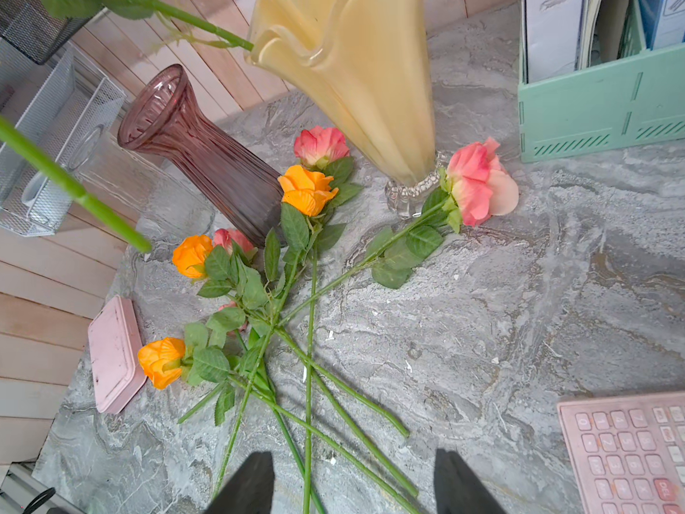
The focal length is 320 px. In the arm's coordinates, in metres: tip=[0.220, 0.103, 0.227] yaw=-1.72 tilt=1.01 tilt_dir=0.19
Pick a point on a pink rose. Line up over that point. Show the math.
Pink rose: pixel (484, 188)
Going straight down, the gripper lands at: (481, 461)
Error right in the image ≈ 0.046 m
Error up in the image ≈ 0.212 m
Image right, in the arm's axes = (cos(yaw), sin(yaw)) = (cos(-1.72), sin(-1.72)) = (-0.149, -0.989)
Image up, in the arm's axes = (-sin(yaw), cos(yaw)) = (0.989, -0.149)
Move = error right · image right + error up · image up = 0.046 · (-0.149, -0.989) + 0.212 · (0.989, -0.149) = (0.203, -0.077) m
New position = tip + move = (0.220, 0.103) + (0.203, -0.077) = (0.423, 0.026) m
Distance to move = √(0.203² + (-0.077)²) = 0.217 m
Lined up to begin with (within 0.02 m)? 0.217 ≥ 0.02, so no
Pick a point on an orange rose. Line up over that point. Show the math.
Orange rose: pixel (161, 354)
Going straight down, the gripper lands at: (481, 461)
Error right in the image ≈ -0.399 m
Error up in the image ≈ 0.119 m
Image right, in the arm's axes = (cos(yaw), sin(yaw)) = (cos(-1.72), sin(-1.72)) = (-0.149, -0.989)
Image up, in the arm's axes = (-sin(yaw), cos(yaw)) = (0.989, -0.149)
Move = error right · image right + error up · image up = -0.399 · (-0.149, -0.989) + 0.119 · (0.989, -0.149) = (0.177, 0.377) m
New position = tip + move = (0.220, 0.103) + (0.177, 0.377) = (0.397, 0.480) m
Distance to move = √(0.177² + 0.377²) = 0.416 m
Lined up to begin with (within 0.02 m)? 0.416 ≥ 0.02, so no
